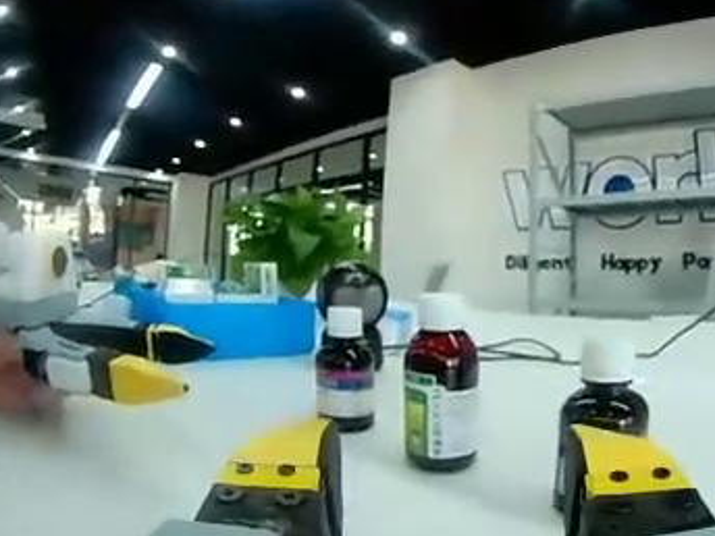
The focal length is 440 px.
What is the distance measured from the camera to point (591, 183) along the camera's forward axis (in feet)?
8.274

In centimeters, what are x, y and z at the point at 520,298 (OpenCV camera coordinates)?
(113.4, 22.6, 294.1)

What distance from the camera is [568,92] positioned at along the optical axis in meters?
2.645

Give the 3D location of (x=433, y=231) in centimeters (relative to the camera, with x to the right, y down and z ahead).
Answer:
(59.2, -28.4, 340.0)

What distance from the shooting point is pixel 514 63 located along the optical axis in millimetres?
3013

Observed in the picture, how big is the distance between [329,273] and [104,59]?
4.780 m

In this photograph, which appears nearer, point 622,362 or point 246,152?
point 622,362

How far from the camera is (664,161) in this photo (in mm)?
2129

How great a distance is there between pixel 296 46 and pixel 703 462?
13.567 feet

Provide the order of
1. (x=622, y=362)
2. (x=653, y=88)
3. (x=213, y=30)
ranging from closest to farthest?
(x=622, y=362)
(x=653, y=88)
(x=213, y=30)

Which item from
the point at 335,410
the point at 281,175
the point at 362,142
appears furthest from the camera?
the point at 281,175

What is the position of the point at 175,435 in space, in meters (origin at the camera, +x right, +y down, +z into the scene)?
(-0.148, 0.130, 0.307)

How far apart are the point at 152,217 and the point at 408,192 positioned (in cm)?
497.2

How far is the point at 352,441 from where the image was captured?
322 millimetres

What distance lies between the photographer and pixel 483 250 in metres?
3.184

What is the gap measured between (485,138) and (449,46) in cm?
91.1

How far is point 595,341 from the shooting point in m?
0.192

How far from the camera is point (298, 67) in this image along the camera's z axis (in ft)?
13.281

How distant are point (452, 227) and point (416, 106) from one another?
1.140 meters

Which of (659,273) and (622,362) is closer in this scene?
(622,362)

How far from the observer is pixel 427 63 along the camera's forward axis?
356.2 centimetres

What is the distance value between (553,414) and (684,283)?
7.853 feet

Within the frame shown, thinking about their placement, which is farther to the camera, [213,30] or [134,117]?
[134,117]
